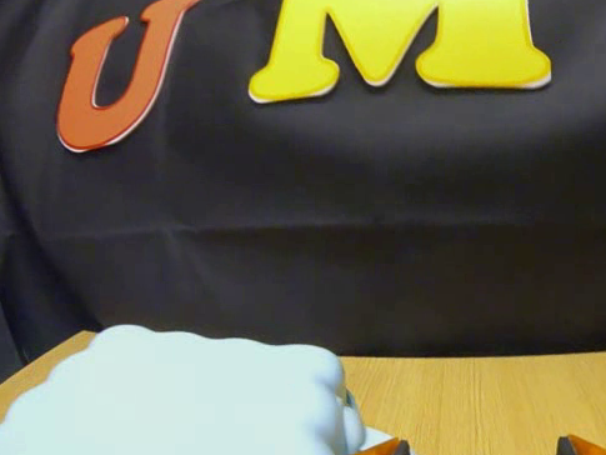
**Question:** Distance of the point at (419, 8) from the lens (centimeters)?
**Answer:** approximately 38.7 centimeters

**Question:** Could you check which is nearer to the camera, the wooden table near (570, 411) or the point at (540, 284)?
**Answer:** the wooden table near (570, 411)

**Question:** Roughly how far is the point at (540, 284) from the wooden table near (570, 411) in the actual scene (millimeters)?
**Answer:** approximately 172 millimeters

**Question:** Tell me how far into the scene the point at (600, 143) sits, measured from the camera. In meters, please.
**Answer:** approximately 0.325 meters

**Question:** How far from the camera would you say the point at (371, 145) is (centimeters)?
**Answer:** approximately 42.1 centimeters

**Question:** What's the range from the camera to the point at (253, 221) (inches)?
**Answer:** approximately 19.3 inches

